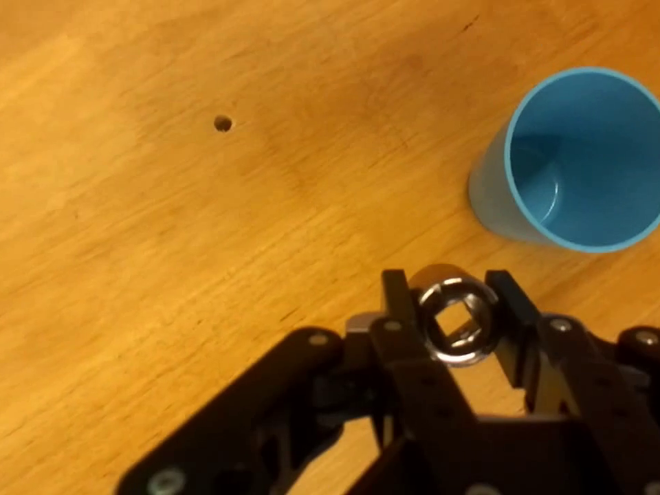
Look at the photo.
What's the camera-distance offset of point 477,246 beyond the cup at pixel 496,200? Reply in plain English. Seen from the camera, point 477,246 lies further off than the cup at pixel 496,200 by about 2.3 inches.
